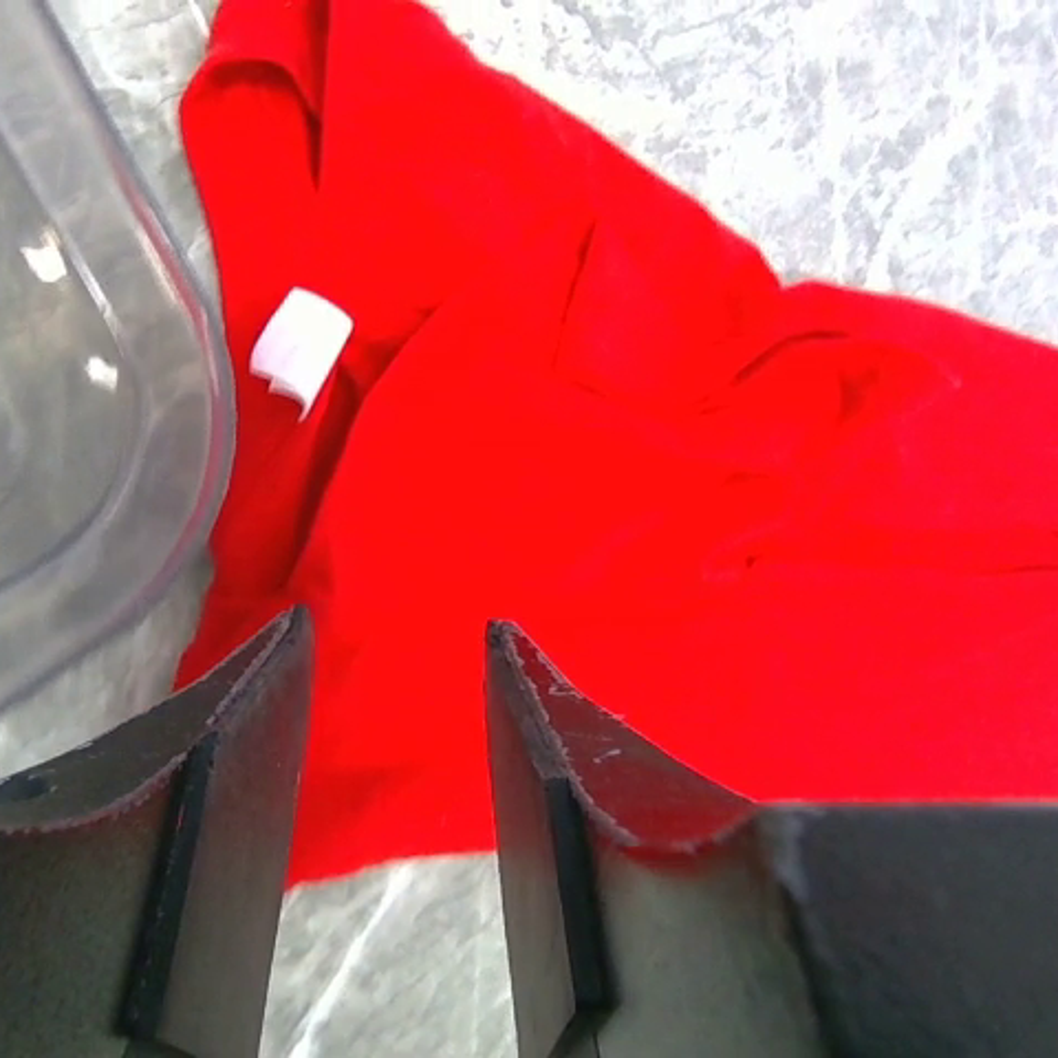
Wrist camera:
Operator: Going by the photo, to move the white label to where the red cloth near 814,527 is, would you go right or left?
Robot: Right.
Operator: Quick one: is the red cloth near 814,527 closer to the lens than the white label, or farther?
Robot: Farther.
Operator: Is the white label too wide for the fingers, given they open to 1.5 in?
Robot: Nope.
